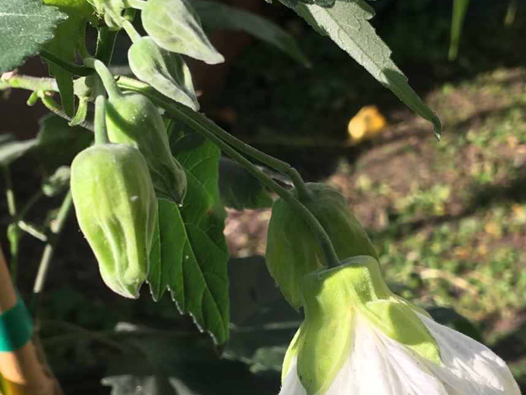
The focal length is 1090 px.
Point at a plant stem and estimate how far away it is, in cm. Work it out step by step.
Pixel: (245, 162)
Edges: (120, 78), (338, 260)
Size in pixels = √((338 - 120)² + (260 - 78)²) = 284 px
Actual size ≈ 6.1 cm
Depth = focal length × actual size / size in pixels = 1090 × 6.1 / 284 = 23.4 cm
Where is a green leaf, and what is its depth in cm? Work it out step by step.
Pixel: (192, 239)
Edges: (187, 128), (203, 329)
Size in pixels = √((203 - 187)² + (329 - 128)²) = 202 px
Actual size ≈ 5.1 cm
Depth = focal length × actual size / size in pixels = 1090 × 5.1 / 202 = 27.5 cm
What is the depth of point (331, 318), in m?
0.230
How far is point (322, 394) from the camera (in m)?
0.226
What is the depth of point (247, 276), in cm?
38.7
